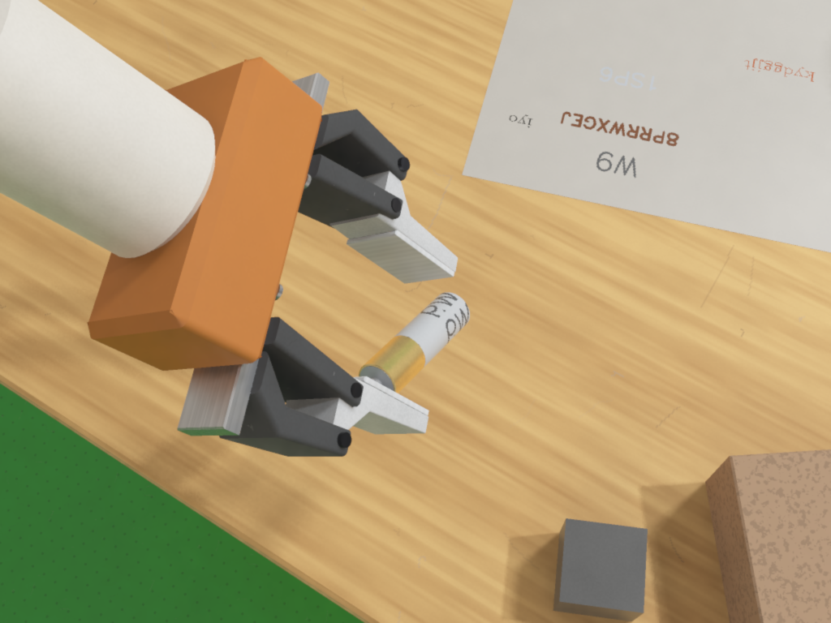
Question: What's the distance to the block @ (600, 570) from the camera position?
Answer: Roughly 37.0 cm.

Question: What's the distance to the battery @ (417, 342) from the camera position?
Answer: Roughly 32.3 cm.

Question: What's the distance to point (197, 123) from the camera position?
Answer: Roughly 24.4 cm.

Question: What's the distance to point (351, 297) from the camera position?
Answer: Roughly 45.1 cm.

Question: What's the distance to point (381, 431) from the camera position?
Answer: Roughly 32.2 cm.

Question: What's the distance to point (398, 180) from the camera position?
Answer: Roughly 31.5 cm.

